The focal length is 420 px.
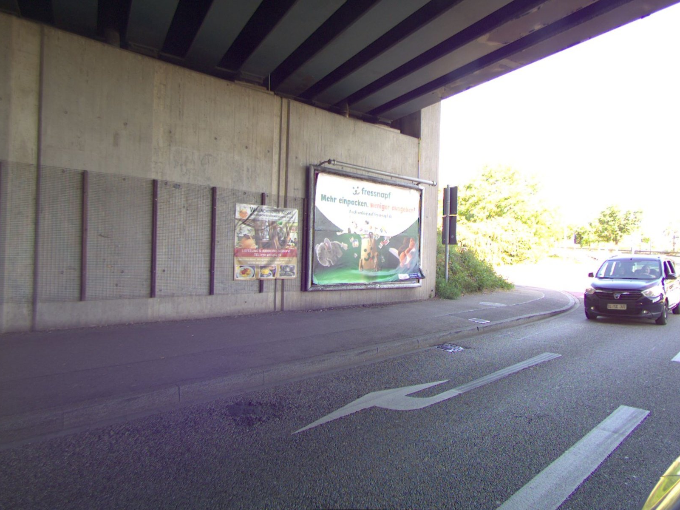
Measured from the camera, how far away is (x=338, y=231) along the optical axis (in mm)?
9972

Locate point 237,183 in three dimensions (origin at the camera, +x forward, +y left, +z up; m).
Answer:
(8.44, 2.03, 1.37)

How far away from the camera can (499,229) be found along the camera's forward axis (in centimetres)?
4753

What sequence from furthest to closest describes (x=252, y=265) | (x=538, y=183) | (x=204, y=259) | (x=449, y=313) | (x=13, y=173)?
1. (x=538, y=183)
2. (x=449, y=313)
3. (x=252, y=265)
4. (x=204, y=259)
5. (x=13, y=173)

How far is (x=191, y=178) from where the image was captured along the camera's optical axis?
7870 millimetres

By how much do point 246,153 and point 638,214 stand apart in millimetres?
54481

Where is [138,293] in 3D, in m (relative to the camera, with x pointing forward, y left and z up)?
(7.36, 3.46, -0.64)

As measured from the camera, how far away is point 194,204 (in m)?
7.92

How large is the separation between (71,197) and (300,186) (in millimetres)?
4301

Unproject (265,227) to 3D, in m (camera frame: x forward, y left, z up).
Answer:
(8.80, 1.54, 0.56)

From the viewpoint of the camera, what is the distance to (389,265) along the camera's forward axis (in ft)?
36.1

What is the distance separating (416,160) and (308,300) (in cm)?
503

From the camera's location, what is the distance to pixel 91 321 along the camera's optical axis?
273 inches

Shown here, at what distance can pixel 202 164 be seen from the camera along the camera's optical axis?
7992mm

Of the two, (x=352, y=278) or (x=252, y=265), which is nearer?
(x=252, y=265)

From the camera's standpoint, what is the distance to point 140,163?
733 centimetres

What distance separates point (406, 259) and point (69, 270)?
25.0ft

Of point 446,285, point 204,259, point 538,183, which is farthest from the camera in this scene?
point 538,183

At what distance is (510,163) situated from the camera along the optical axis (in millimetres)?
59949

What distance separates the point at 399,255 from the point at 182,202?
18.8 ft

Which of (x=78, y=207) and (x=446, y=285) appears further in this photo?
(x=446, y=285)

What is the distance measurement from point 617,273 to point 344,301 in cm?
700

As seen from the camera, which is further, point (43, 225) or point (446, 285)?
point (446, 285)
